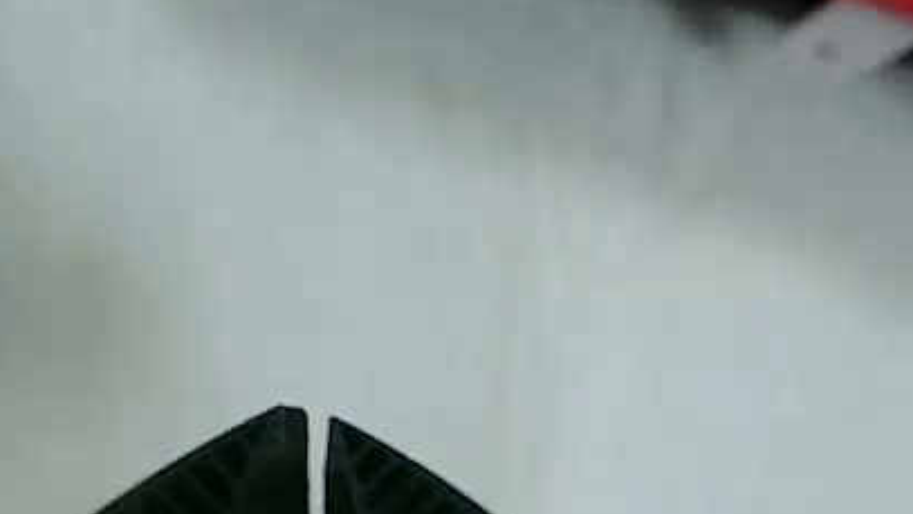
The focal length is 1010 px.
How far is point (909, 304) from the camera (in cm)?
18.5
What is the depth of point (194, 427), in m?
0.168
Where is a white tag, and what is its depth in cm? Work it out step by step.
Location: (846, 39)
Edges: (796, 22), (903, 56)
Size in pixels = √((903 − 796)² + (56 − 22)²) = 112 px
True size ≈ 1.8 cm
Distance = focal length × true size / size in pixels = 1010 × 1.8 / 112 = 16.2 cm
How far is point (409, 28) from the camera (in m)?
0.171
